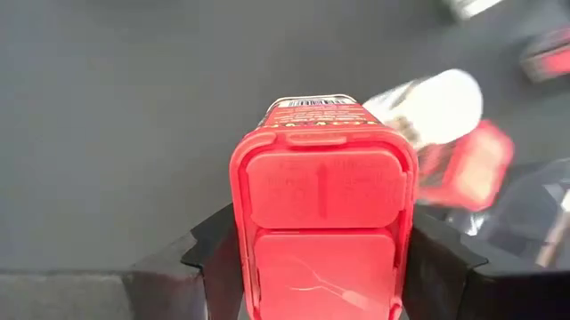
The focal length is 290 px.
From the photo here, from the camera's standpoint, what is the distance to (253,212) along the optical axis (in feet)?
0.244

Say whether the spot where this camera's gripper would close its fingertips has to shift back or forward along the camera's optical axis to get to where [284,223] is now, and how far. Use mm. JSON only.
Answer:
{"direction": "back", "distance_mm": 35}

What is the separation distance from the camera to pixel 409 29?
12.48 inches

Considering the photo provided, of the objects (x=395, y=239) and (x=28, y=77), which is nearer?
(x=395, y=239)

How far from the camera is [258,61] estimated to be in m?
0.262

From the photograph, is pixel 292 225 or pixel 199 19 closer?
pixel 292 225

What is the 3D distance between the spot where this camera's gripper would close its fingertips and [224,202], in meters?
0.153

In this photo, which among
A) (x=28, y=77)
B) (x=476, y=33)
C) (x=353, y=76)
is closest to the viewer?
(x=28, y=77)

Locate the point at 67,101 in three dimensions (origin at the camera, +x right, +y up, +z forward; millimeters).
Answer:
(-165, 46, 214)

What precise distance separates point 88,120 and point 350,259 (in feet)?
0.746

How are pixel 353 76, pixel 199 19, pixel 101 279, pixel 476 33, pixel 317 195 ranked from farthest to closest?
pixel 476 33 → pixel 353 76 → pixel 199 19 → pixel 317 195 → pixel 101 279

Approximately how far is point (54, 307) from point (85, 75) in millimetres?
238

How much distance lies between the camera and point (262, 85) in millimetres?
262

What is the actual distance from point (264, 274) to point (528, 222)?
406mm

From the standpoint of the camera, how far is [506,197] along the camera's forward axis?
284 mm

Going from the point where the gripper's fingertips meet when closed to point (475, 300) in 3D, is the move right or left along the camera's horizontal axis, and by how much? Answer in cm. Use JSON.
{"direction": "right", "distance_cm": 2.7}

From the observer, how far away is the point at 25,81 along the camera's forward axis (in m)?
0.206

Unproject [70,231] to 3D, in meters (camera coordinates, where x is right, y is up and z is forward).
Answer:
(-0.161, -0.051, 0.212)

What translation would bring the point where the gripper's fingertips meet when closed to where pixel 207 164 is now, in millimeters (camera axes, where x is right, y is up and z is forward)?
(-77, 18, 135)

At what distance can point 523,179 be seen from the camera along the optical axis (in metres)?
0.283

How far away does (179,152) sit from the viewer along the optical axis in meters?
0.238

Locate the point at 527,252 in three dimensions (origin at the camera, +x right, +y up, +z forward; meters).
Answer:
(0.304, -0.114, 0.361)

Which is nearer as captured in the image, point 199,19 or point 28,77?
point 28,77

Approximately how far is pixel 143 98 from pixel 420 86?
0.213 metres

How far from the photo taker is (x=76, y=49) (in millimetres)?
217

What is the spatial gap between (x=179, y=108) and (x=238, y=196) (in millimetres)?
189

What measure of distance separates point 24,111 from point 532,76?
0.548m
